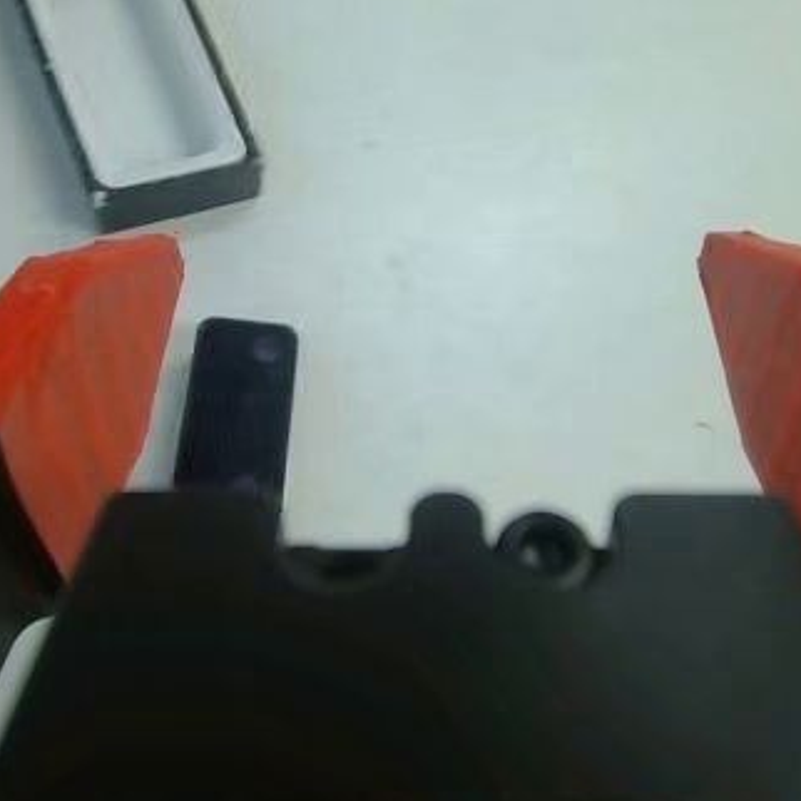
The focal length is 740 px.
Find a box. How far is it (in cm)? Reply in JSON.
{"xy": [120, 53], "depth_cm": 23.6}
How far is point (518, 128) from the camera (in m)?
0.282
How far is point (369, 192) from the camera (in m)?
0.252
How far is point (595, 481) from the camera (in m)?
0.240
